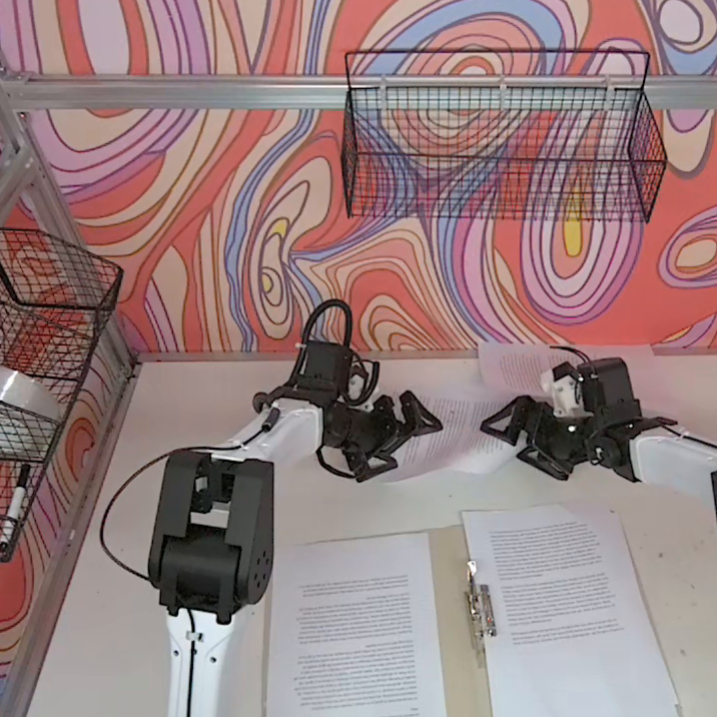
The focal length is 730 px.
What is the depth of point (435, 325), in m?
1.245
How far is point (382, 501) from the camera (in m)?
1.072
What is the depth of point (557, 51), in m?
0.921
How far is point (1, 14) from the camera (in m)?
0.854
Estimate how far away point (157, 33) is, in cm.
88.3
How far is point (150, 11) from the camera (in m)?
0.867
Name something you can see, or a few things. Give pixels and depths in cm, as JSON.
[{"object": "metal folder fastener clip", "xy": [482, 621], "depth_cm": 92.2}]
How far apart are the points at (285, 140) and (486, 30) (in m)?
0.297
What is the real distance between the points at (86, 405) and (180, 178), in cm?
39.4
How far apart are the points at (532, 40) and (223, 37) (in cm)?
37.8
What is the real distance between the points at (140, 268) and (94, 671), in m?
0.597
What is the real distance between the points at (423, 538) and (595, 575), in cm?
23.6
